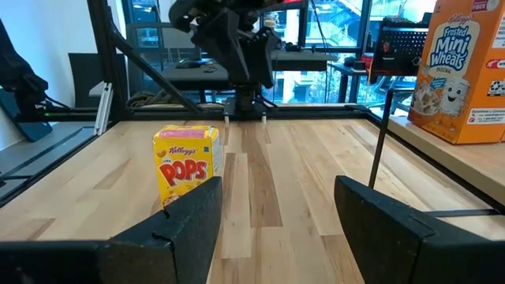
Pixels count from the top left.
(1) Should the gripper go up or down in the onboard camera view so it's aimed squarely at the box at (458, 99)?
A: down
B: up
Solution: B
(2) Which way, and how far, should the hand shift sideways to be centered on the box at (458, 99)?
A: left: 0.161 meters
B: right: 0.161 meters
Solution: B
(3) Along the approach axis only, how far from the fingertips to the box at (458, 99)?
A: 0.120 meters
B: 0.057 meters
Solution: A
